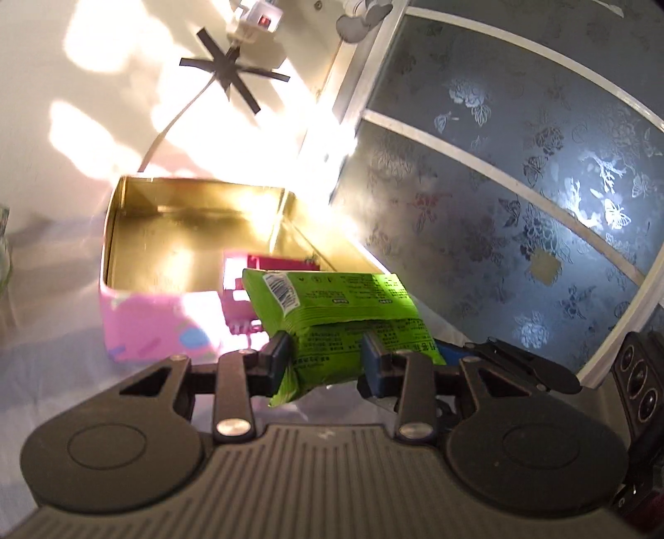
measured depth of pixel (x=64, y=257)	27.9 cm
depth margin pixel (x=314, y=110) over pixel (x=117, y=67)	34.0 cm
proximity winner pixel (x=323, y=61) vs pixel (x=67, y=225)	pixel (x=67, y=225)
pixel (x=563, y=351) distance to camera	45.2 cm
